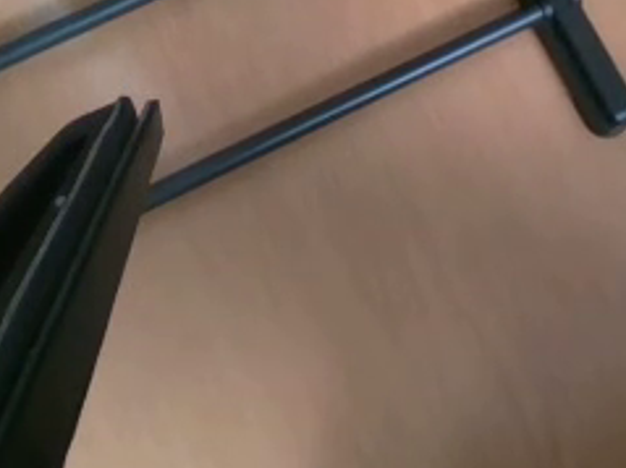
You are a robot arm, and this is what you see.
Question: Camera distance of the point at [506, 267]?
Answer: 70.7 cm

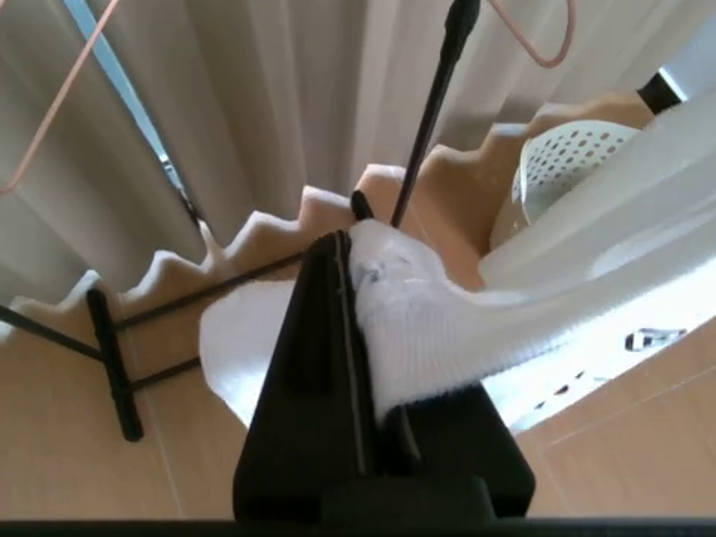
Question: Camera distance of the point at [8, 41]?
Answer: 57.5 cm

